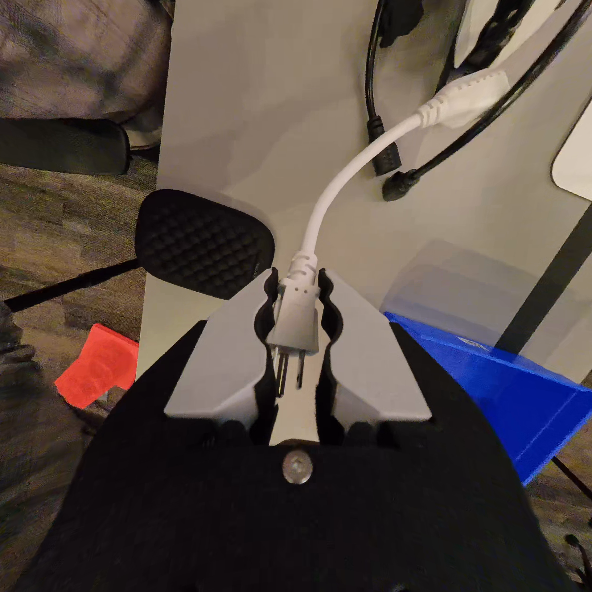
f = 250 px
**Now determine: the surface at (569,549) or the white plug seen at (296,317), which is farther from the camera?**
the surface at (569,549)

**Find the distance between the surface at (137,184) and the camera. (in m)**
about 1.056 m

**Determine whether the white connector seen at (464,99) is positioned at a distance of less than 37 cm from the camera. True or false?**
true

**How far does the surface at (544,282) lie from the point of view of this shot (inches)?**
about 15.0 in

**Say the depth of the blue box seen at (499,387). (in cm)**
about 44.3 cm

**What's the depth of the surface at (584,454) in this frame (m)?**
about 1.624 m

